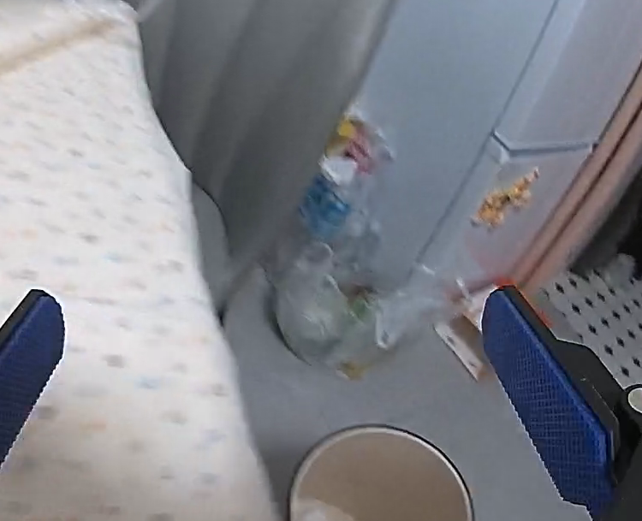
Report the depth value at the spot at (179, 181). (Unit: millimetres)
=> 372 mm
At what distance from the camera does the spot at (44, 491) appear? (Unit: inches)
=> 7.6 in
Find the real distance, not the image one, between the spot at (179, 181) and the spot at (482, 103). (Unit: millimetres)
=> 814 mm
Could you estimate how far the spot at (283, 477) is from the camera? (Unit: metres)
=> 0.995 m
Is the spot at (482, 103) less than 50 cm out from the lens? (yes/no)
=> No
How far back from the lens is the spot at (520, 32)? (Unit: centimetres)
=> 89.2 cm
